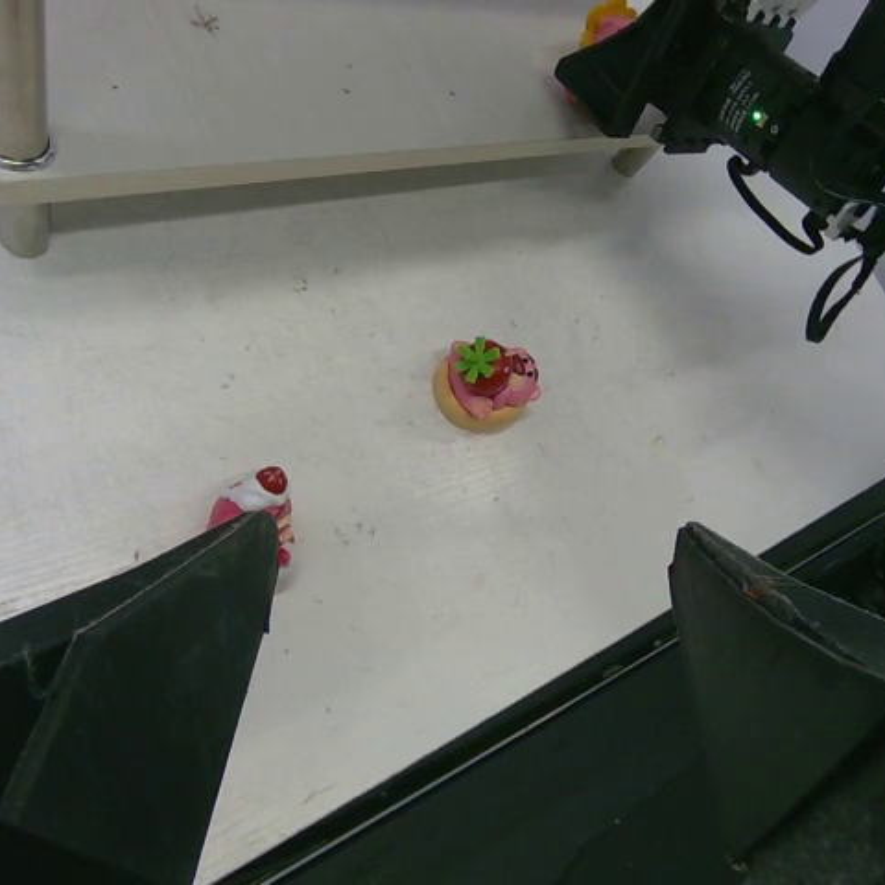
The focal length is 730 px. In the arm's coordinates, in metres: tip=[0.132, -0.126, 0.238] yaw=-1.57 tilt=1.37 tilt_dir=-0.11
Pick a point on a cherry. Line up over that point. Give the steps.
Cherry: at (273, 480)
Spot straight below the gripper: (247, 679)
Gap right in the image ~ -0.013 m, after correcting for the viewing angle (in raw pixels, the point is right of the landing spot)
Gap up in the image ~ 0.072 m
Image right, in the arm's axes = (cos(yaw), sin(yaw)) = (cos(-1.57), sin(-1.57)) = (0.001, -1.000)
Image up, in the arm's axes = (-sin(yaw), cos(yaw)) = (1.000, 0.001)
Move = gap right * image right + gap up * image up = -0.013 * (0.001, -1.000) + 0.072 * (1.000, 0.001) = (0.072, 0.013) m
New position = tip + move = (0.132, -0.126) + (0.072, 0.013) = (0.204, -0.113) m
Distance to move = sqrt(0.072**2 + 0.013**2) = 0.073 m
Lined up to begin with (within 0.02 m)? 0.073 >= 0.02, so no
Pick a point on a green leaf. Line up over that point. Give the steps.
Green leaf: at (476, 358)
Spot straight below the gripper: (247, 679)
Gap right in the image ~ 0.086 m
Gap up in the image ~ 0.170 m
Image right, in the arm's axes = (cos(yaw), sin(yaw)) = (cos(-1.57), sin(-1.57)) = (0.001, -1.000)
Image up, in the arm's axes = (-sin(yaw), cos(yaw)) = (1.000, 0.001)
Move = gap right * image right + gap up * image up = 0.086 * (0.001, -1.000) + 0.170 * (1.000, 0.001) = (0.170, -0.086) m
New position = tip + move = (0.132, -0.126) + (0.170, -0.086) = (0.302, -0.212) m
Distance to move = sqrt(0.170**2 + (-0.086)**2) = 0.191 m
Lined up to begin with (within 0.02 m)? 0.191 >= 0.02, so no
